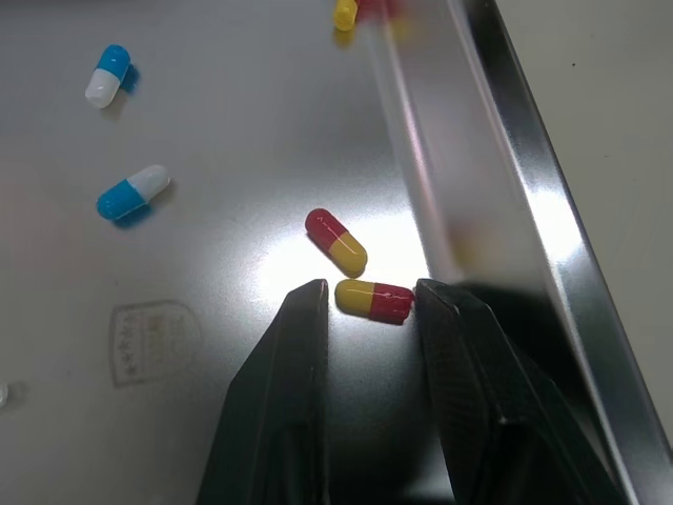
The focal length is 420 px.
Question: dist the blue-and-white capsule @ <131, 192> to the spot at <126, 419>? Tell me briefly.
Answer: That's roughly 59mm.

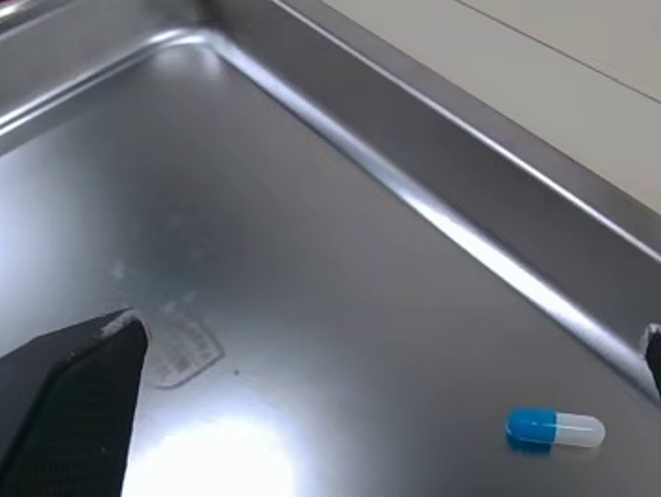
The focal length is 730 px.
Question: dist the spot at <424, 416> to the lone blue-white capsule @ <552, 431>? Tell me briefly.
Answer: That's roughly 31mm.

